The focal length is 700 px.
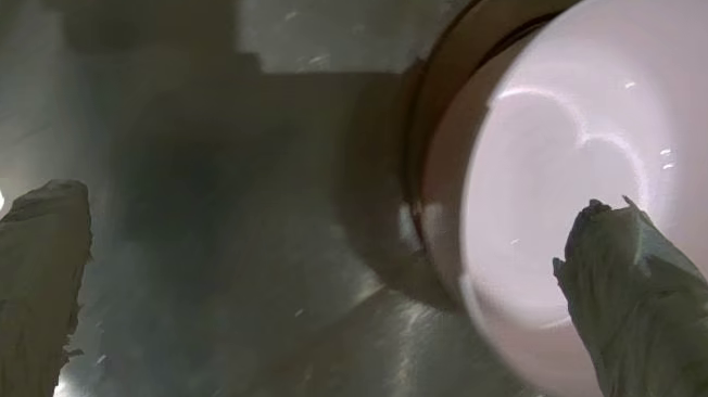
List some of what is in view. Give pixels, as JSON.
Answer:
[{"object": "pink bowl", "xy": [631, 115]}]

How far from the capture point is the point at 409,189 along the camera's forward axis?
0.779 ft

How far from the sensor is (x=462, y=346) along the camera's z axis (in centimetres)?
24.8

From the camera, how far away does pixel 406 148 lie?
0.236 m

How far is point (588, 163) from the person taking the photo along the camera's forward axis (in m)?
0.257

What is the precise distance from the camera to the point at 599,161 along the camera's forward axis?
258 mm
